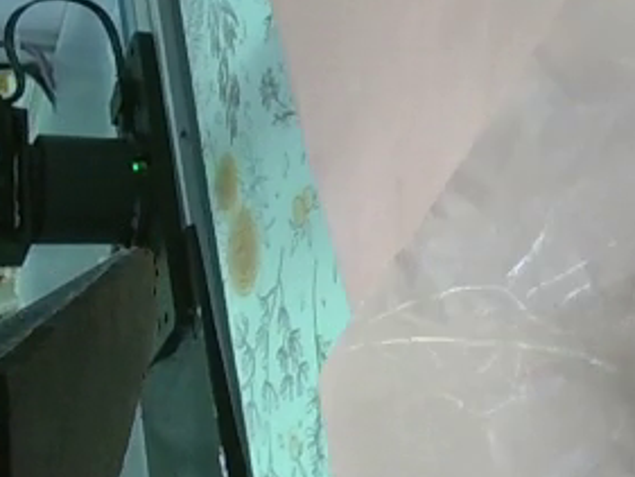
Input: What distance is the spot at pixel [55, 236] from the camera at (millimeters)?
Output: 499 mm.
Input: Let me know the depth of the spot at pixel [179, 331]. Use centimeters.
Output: 48.1 cm.
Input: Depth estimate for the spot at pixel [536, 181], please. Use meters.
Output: 0.205 m.
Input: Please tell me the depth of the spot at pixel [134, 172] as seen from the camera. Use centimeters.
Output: 51.3 cm.
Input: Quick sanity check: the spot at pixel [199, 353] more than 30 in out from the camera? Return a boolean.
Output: False
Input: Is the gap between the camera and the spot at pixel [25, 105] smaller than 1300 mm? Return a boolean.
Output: True
